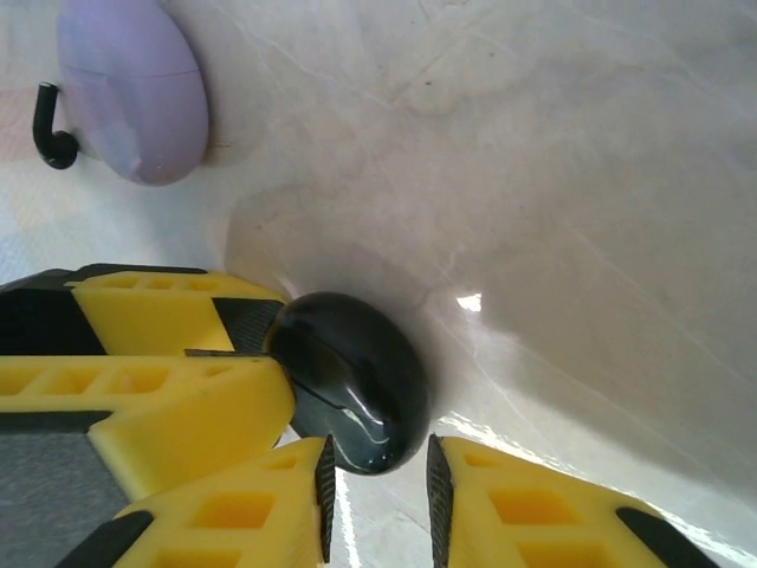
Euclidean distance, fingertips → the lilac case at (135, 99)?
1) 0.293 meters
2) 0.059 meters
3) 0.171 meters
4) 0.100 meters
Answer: 4
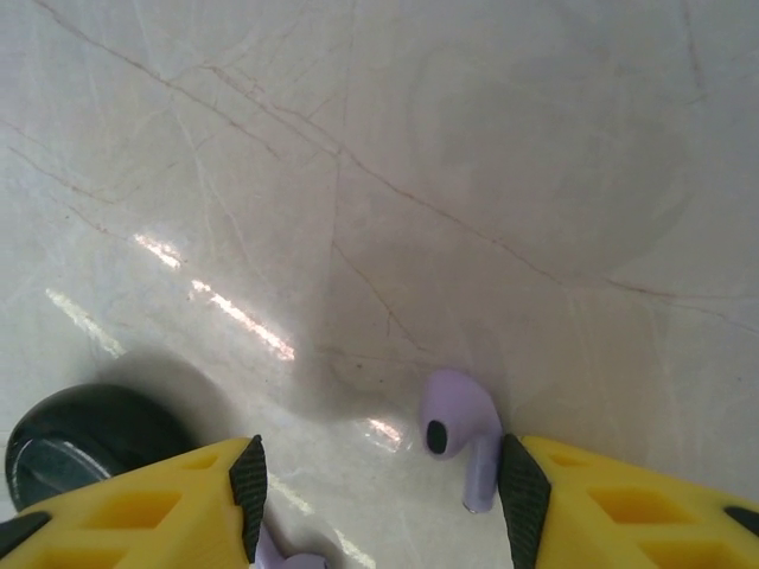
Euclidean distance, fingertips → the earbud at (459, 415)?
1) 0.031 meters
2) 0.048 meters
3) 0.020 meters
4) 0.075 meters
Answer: 3
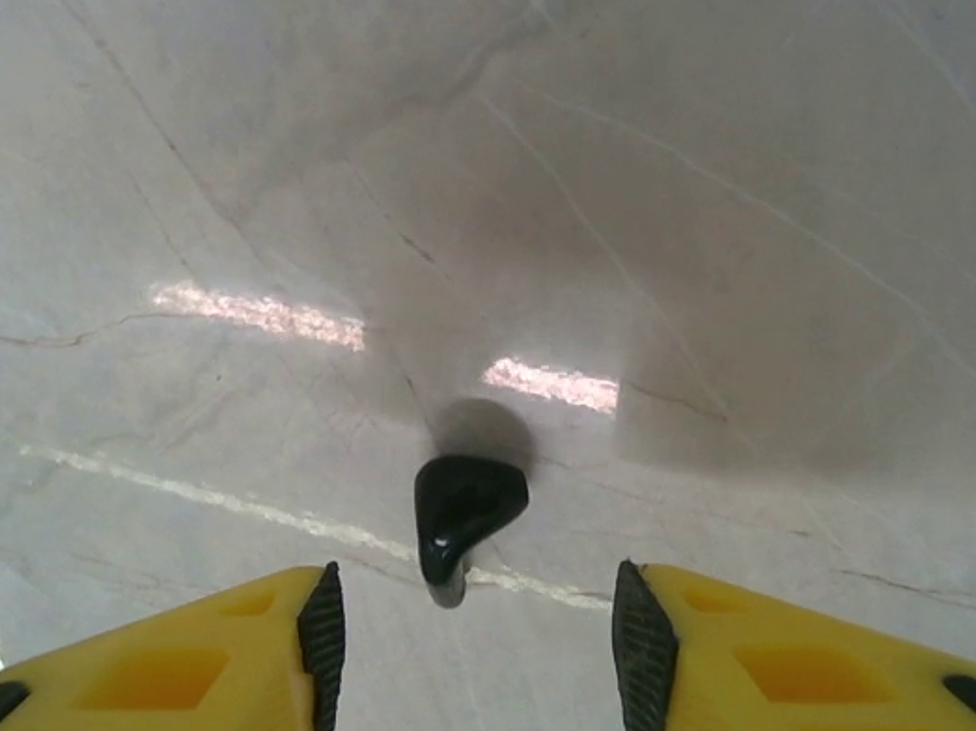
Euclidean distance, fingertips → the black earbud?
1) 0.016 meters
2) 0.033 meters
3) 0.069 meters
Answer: 1
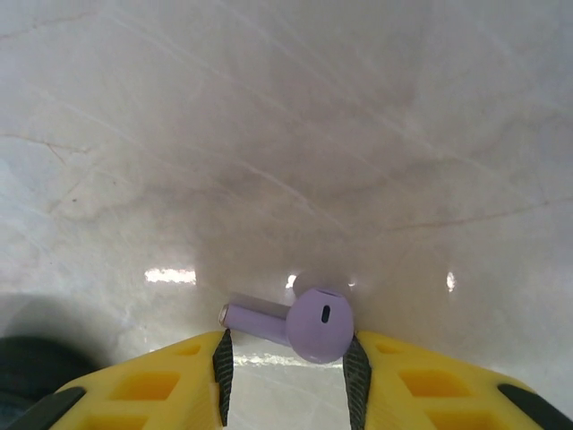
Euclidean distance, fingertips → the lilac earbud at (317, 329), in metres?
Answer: 0.015 meters.
